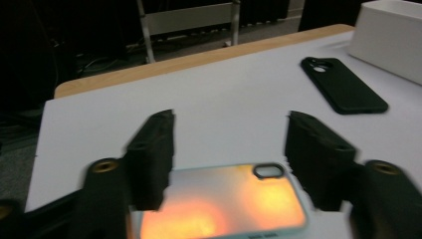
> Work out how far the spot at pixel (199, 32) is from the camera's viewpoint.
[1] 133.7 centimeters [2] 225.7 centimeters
2
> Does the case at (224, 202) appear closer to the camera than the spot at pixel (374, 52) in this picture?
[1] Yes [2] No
1
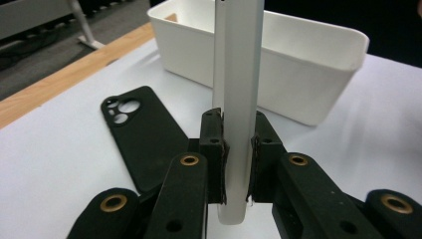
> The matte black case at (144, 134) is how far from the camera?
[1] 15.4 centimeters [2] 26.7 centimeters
2
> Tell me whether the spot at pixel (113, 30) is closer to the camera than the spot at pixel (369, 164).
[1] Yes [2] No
2
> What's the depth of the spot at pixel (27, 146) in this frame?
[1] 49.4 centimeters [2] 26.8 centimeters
2
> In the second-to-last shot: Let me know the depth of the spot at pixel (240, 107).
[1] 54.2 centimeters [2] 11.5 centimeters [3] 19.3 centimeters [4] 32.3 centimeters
4
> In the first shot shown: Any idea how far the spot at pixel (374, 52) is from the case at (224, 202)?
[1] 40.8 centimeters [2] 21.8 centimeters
1
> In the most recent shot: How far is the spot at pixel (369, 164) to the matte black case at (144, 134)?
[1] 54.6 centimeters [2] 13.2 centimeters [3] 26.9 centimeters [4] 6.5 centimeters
3
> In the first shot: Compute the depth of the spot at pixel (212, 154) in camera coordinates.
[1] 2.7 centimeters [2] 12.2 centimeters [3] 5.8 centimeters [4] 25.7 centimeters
4
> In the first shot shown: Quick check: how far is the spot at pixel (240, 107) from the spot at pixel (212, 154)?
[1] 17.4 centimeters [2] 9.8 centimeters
2
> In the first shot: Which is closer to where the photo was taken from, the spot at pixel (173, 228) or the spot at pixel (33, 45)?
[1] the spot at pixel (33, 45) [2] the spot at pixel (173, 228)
2
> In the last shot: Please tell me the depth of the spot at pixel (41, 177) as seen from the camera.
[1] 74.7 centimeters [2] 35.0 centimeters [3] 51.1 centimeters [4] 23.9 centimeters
4
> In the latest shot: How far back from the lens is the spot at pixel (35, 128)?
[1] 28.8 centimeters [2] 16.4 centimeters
1
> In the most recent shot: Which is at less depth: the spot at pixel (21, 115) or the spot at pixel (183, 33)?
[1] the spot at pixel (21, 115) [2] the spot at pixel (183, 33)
2
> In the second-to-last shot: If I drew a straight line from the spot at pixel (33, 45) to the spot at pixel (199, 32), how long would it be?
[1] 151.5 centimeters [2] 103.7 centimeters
1
